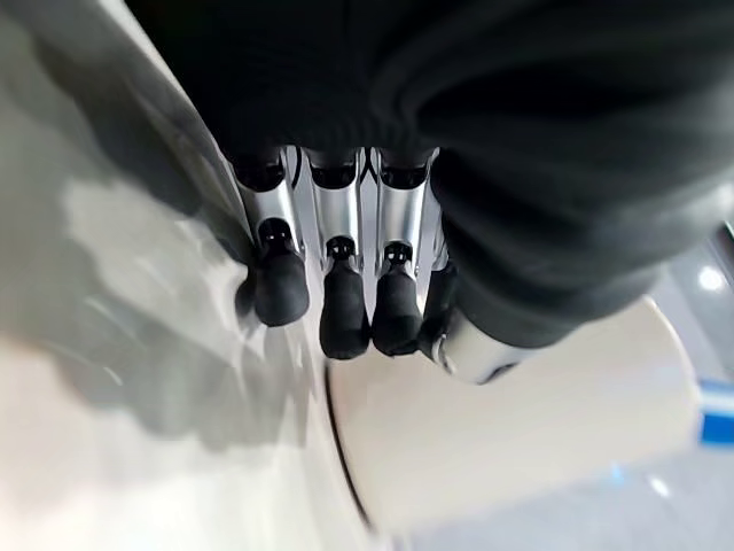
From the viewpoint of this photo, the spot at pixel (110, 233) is 2.8in away.
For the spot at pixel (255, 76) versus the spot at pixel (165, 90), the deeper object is the spot at pixel (165, 90).
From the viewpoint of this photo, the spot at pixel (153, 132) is 3.7in away.
